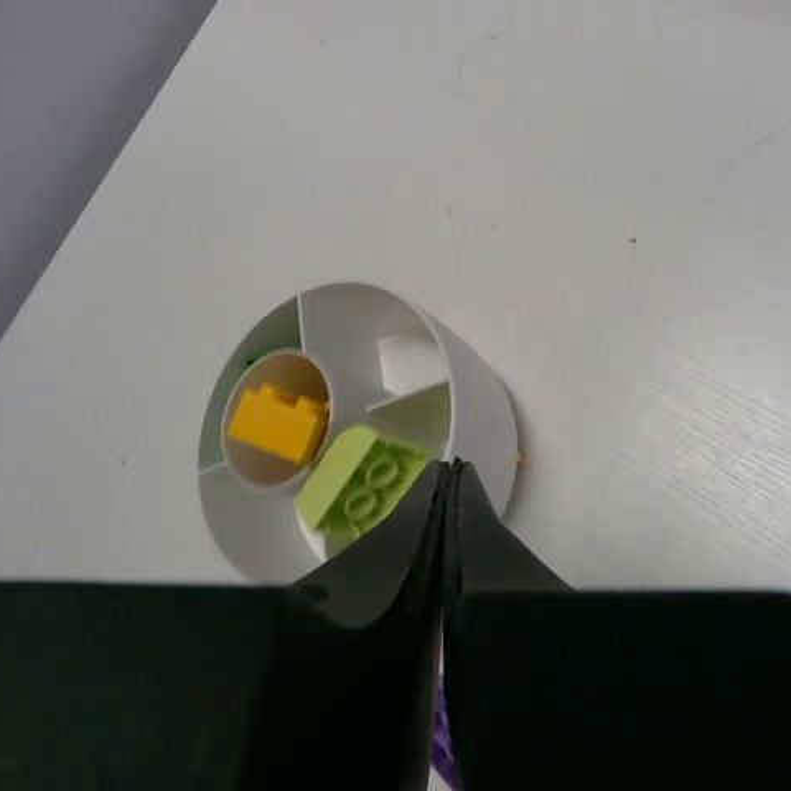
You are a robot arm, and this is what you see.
sideways offset of the lime green lego at pixel x=369, y=468 from fingertips: Left 36 mm
the yellow lego at pixel x=277, y=421 from gripper fingertips: 124 mm
end effector to the lime green lego at pixel x=369, y=468 axial: 56 mm
